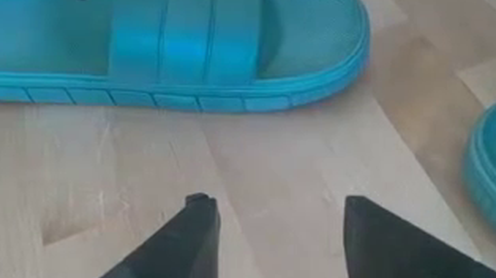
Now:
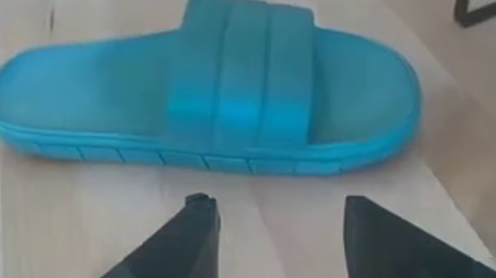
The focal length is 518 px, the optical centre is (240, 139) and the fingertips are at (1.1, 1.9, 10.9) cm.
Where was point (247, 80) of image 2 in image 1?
[194, 17]
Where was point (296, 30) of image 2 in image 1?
out of view
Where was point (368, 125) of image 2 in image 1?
[317, 60]
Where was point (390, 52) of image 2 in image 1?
out of view
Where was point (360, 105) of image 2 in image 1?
[310, 40]
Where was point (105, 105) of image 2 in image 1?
[51, 44]
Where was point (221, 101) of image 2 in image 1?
[168, 39]
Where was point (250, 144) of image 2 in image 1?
[198, 81]
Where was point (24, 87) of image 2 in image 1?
out of view
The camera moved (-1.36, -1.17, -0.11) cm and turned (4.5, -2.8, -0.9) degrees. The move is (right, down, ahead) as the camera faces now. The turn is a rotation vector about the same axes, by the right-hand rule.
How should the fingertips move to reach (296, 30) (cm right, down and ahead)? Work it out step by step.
Same point in image 1: out of view, so can't triangulate
Estimated depth ≈ 28.5 cm
Right of the camera = (x - centre x) * depth / focal length = (296 - 240) * 28.5 / 518 = 3.1 cm
Down from the camera = (y - centre y) * depth / focal length = (30 - 139) * 28.5 / 518 = -6.0 cm
Offset = (right, down, depth) - fingertips = (3.1, -6.0, 28.5) - (1.1, 1.9, 10.9) = (2.0, -7.9, 17.6) cm
Would the fingertips close on that exact spot? no
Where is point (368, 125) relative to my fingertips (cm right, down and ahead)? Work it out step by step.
Same point in image 1: (317, 60)
Lens distortion: small
With the camera's turn undone = (317, 60) rotated by (-4.5, 2.8, 0.9) degrees = (343, 102)
Shift in x = 343 - 368 = -25 px
Pixels from centre = 343 - 240 = 103 px
Depth = (focal length * move right - pixels from centre * move ahead) / shift = (518 * (-1.36) - 103 * (-0.11)) / (-25) = (-704.48 - (-11.33)) / (-25) = -693.15 / (-25) = 27.7 cm
Right of the camera = (x - centre x) * depth / focal length = (368 - 240) * 27.7 / 518 = 6.8 cm
Down from the camera = (y - centre y) * depth / focal length = (125 - 139) * 27.7 / 518 = -0.7 cm
Offset = (right, down, depth) - fingertips = (6.8, -0.7, 27.7) - (1.1, 1.9, 10.9) = (5.7, -2.6, 16.8) cm
Would the fingertips close on that exact spot? no
